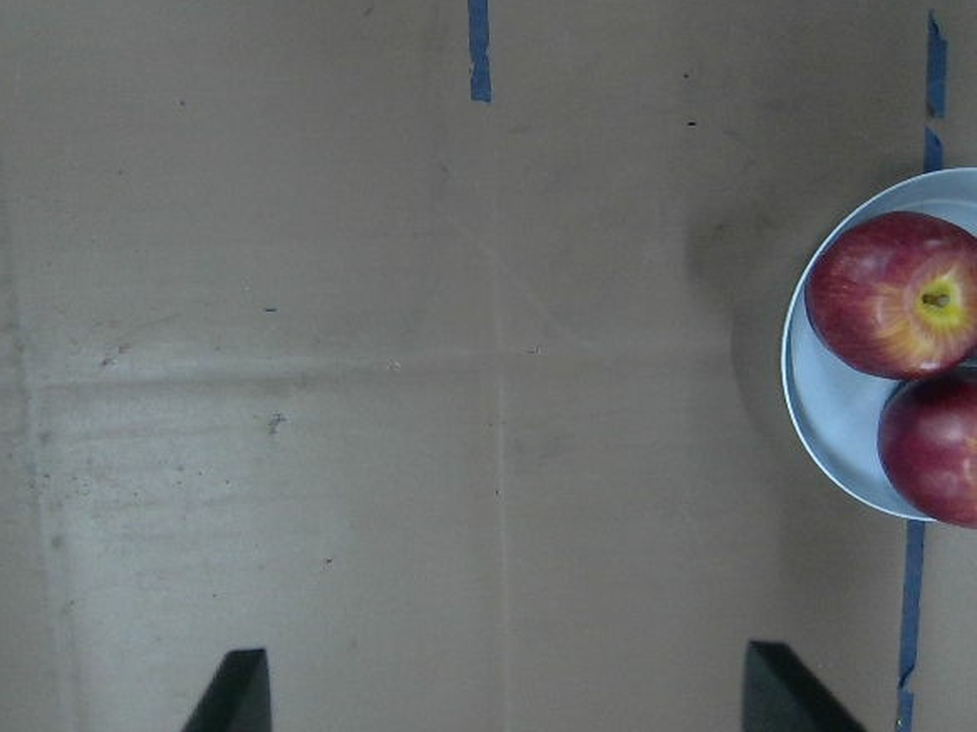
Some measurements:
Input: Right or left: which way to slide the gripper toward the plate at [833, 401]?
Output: right
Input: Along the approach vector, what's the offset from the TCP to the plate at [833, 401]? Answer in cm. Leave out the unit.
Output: 26.2
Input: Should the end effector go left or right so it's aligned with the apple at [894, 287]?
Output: right
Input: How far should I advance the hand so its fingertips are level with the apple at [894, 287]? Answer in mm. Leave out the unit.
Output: 196
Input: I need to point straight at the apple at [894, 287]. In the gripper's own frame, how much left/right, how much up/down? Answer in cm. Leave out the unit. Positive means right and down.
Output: 18.6, -8.2
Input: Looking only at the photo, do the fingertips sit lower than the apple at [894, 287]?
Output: yes
